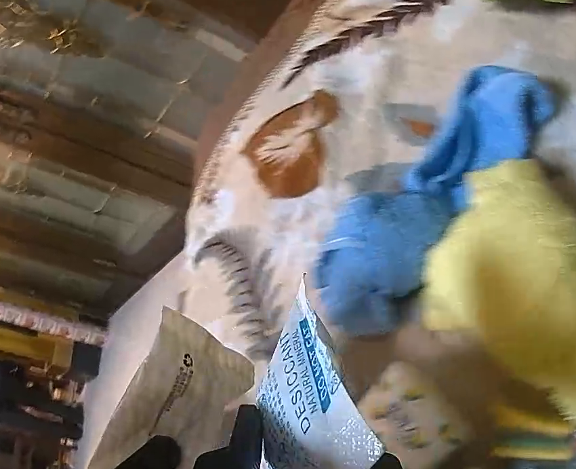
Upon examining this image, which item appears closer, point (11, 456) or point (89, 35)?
point (89, 35)

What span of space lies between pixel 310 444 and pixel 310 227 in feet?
0.783

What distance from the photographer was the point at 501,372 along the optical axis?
16.7 cm

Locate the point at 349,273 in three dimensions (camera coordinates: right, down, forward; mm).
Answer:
(33, 21, 221)

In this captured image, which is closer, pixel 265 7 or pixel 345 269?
pixel 345 269

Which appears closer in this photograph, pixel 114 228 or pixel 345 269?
pixel 345 269

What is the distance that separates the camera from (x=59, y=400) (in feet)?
8.664

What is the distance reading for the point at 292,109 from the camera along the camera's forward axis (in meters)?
0.413

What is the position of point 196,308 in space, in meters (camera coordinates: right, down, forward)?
(-0.101, 0.079, 0.447)

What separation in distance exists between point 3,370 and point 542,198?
10.870 ft

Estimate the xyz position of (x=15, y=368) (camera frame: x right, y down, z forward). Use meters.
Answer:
(-2.067, 0.897, 2.543)

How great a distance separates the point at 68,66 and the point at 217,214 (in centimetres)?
89.2

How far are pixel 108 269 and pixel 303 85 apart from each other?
194.9cm

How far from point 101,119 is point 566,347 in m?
1.339

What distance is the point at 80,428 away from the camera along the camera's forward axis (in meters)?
2.566

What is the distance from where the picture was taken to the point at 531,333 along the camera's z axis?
12.7 cm

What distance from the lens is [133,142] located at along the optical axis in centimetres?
129.7

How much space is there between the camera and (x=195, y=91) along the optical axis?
3.699 ft

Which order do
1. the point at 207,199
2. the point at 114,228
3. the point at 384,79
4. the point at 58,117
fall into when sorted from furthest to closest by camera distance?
the point at 114,228 → the point at 58,117 → the point at 207,199 → the point at 384,79

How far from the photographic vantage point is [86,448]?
2.287 meters

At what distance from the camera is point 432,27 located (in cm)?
30.3

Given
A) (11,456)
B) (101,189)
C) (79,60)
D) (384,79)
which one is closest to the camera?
(384,79)

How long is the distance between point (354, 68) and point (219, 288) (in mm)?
249
